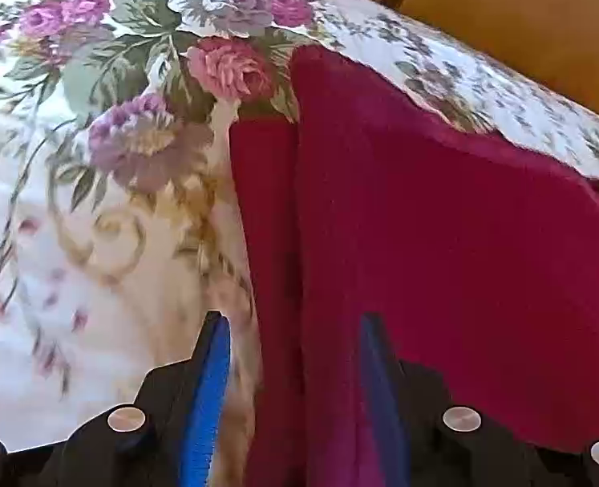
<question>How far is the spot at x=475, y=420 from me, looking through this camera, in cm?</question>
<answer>7.8</answer>
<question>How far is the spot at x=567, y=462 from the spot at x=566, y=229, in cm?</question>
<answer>21.6</answer>
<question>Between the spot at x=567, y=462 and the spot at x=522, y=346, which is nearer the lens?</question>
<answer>spot at x=567, y=462</answer>
